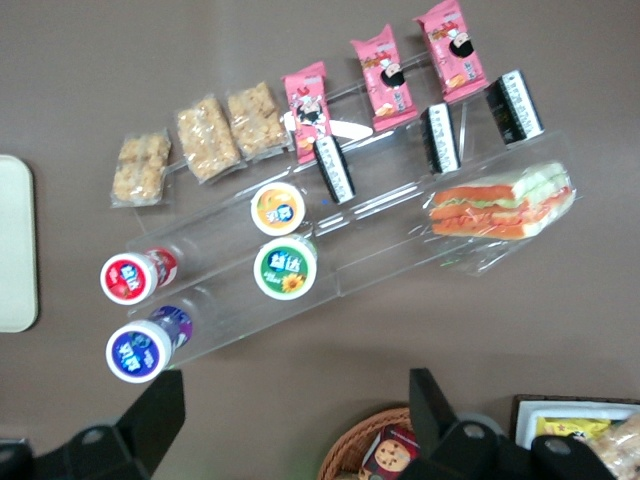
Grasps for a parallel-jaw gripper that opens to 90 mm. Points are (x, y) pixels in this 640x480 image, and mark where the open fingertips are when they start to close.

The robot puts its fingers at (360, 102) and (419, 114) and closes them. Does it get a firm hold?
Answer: No

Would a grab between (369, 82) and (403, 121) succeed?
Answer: No

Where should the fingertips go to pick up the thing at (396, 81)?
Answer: [[354, 100], [413, 84]]

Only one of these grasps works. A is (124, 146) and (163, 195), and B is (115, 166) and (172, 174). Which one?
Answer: B

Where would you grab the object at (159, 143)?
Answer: [[113, 169], [174, 173]]

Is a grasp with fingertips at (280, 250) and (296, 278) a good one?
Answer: No

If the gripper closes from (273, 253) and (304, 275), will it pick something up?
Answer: No

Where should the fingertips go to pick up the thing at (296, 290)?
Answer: [[257, 240], [320, 288]]

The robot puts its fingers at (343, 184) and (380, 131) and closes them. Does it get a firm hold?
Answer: No

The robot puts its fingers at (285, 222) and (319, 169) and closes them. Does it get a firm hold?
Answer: No

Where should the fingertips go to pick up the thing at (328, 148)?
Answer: [[313, 180], [355, 163]]

